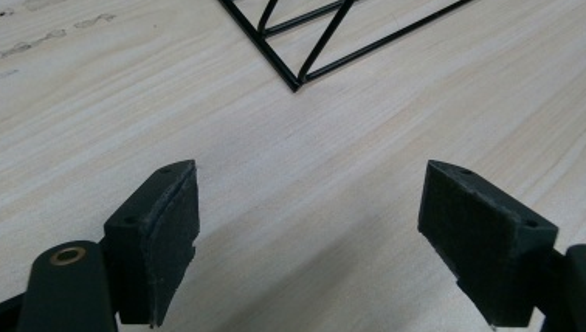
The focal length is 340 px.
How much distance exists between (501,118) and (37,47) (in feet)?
0.72

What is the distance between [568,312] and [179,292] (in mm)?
105

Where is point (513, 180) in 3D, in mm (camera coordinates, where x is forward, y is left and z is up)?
(153, -98, -7)

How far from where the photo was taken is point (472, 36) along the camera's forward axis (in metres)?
0.19

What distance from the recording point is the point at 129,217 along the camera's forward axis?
0.07 m

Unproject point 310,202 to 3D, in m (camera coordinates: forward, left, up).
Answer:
(0.135, -0.007, -0.015)

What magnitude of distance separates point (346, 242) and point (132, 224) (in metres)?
0.09

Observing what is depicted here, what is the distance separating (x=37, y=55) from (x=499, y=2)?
252 millimetres

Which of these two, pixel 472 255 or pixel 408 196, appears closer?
pixel 472 255

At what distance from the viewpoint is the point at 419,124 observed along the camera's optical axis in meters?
0.16

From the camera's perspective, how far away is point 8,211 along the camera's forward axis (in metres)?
0.12

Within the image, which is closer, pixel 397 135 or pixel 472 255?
pixel 472 255

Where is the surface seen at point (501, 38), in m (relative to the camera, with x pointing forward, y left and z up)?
(0.192, -0.117, 0.072)

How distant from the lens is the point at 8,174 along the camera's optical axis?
0.401ft

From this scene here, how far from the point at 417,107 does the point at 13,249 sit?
17.4cm

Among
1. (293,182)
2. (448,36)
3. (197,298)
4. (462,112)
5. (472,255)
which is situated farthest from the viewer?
(448,36)

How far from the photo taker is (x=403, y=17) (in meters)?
0.19

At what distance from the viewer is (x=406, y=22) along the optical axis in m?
0.19

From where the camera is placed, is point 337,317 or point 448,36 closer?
point 337,317

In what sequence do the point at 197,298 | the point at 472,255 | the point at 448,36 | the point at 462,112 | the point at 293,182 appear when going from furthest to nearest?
the point at 448,36, the point at 462,112, the point at 293,182, the point at 197,298, the point at 472,255

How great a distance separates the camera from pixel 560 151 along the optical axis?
16.3 cm

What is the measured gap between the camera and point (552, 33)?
199 mm

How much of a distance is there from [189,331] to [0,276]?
0.217ft
